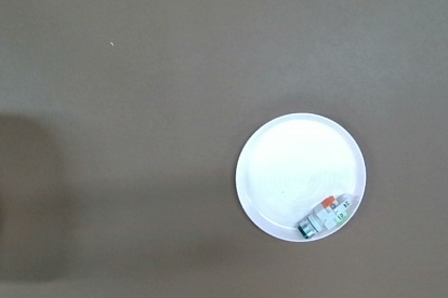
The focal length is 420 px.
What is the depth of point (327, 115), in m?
0.59
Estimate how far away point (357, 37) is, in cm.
57.3
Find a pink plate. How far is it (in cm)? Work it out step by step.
Position in the image: (298, 163)
Edge pixels: (235, 178), (366, 178)
Apparent size = 366 − 235 = 131 px
Physical size ≈ 18.7 cm
Depth = focal length × physical size ÷ apparent size = 420 × 18.7 ÷ 131 = 60.0 cm
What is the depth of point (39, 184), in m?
0.62
